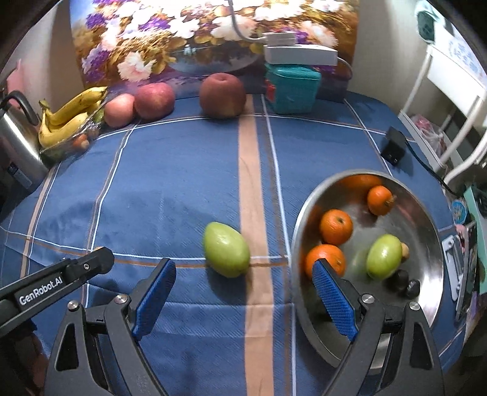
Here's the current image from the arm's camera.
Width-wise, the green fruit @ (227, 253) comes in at 4.2 cm.
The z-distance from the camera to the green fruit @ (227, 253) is 14.8 cm.
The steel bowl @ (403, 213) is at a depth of 18.8 cm.
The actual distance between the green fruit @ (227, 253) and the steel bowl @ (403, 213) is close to 24.1 cm.
